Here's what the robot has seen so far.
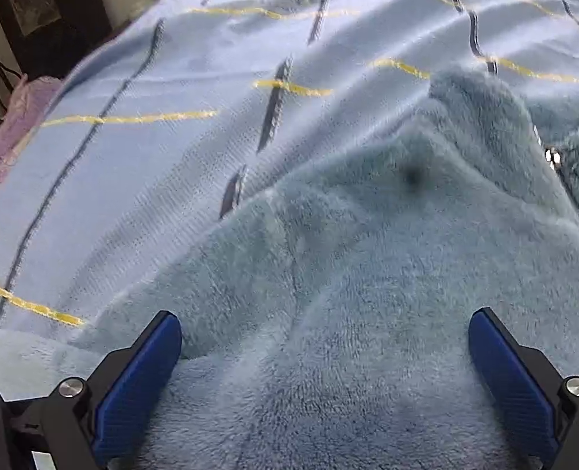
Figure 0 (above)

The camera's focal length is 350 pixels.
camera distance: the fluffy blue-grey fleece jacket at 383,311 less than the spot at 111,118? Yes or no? yes
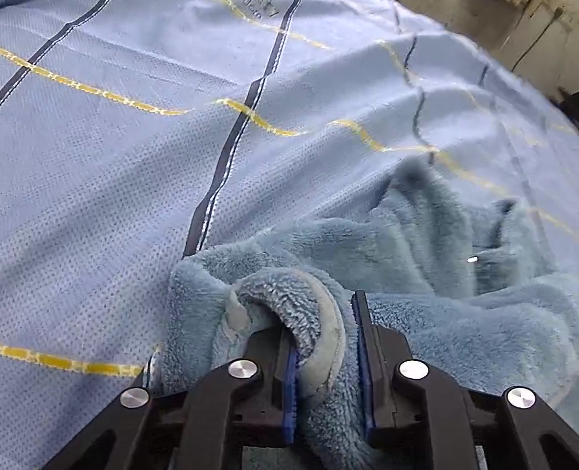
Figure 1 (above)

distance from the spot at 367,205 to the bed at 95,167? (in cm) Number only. 15.0
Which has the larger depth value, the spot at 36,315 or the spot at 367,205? spot at 367,205
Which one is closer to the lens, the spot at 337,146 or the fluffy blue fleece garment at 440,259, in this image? fluffy blue fleece garment at 440,259
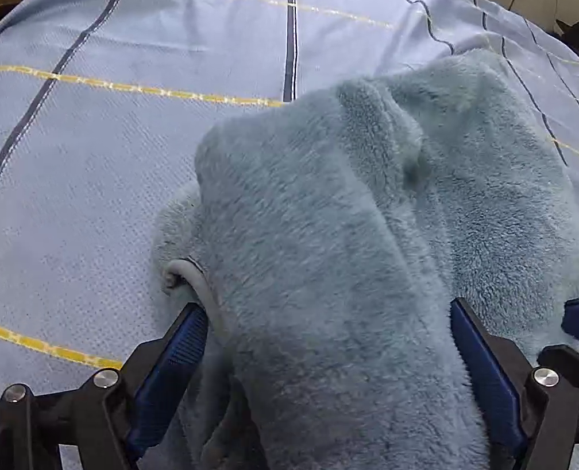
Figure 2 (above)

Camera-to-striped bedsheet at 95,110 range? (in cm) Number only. 17.5
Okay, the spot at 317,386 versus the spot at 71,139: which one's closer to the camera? spot at 317,386
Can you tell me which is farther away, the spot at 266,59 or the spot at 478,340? spot at 266,59
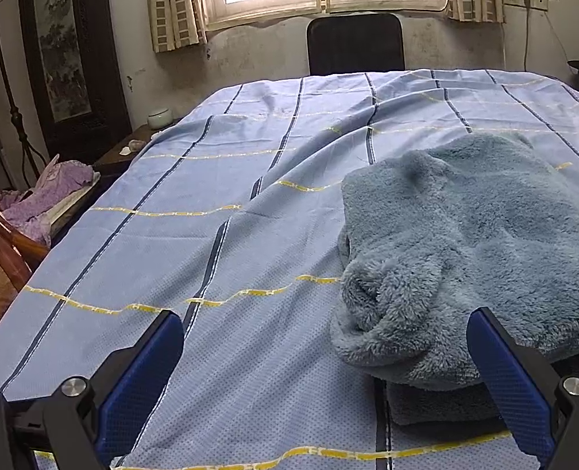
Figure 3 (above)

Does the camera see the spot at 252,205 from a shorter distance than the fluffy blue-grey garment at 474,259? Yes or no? no
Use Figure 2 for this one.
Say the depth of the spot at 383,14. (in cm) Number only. 31.4
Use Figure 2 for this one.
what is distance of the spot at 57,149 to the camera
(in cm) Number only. 15.8
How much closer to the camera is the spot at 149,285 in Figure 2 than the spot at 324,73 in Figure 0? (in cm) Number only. 7.5
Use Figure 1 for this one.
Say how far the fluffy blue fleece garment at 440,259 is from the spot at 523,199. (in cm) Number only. 21.1
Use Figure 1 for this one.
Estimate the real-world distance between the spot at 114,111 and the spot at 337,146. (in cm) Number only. 13.8
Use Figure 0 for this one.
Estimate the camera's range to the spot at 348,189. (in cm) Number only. 13.7
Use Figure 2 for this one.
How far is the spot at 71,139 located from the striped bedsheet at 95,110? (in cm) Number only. 2.4
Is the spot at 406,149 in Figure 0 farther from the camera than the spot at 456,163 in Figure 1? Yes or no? no
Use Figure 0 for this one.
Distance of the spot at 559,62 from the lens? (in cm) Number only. 19.6
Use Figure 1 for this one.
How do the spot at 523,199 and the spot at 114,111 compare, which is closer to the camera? spot at 114,111
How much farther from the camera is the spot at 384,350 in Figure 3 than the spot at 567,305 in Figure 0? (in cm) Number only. 3.8
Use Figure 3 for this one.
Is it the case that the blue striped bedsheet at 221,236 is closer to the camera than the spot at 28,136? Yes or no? yes
